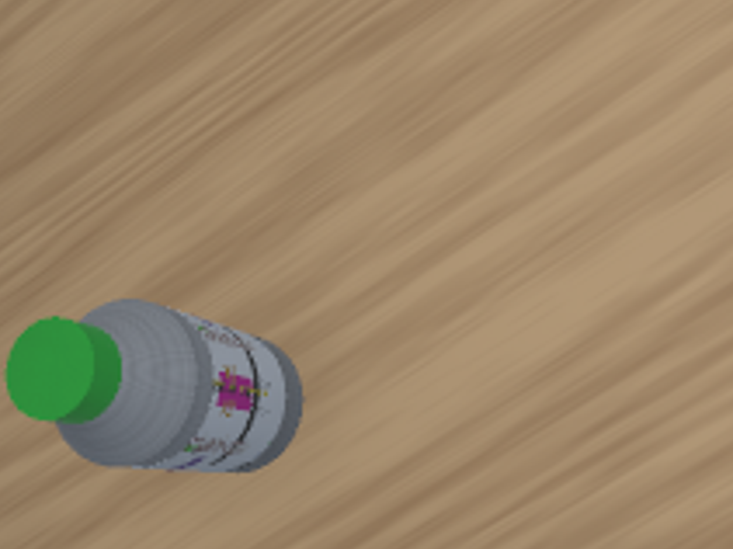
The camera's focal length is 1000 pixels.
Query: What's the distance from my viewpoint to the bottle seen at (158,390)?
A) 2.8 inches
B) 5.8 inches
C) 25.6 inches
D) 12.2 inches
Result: D)
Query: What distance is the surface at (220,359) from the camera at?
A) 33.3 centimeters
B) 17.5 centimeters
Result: A)
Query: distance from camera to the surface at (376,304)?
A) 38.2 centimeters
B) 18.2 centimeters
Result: A)
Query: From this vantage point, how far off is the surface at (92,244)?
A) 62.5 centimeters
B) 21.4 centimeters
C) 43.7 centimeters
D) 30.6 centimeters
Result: C)
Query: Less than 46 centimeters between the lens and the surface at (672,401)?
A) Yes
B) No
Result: A)
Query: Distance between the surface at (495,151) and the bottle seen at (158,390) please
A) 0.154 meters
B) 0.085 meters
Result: A)
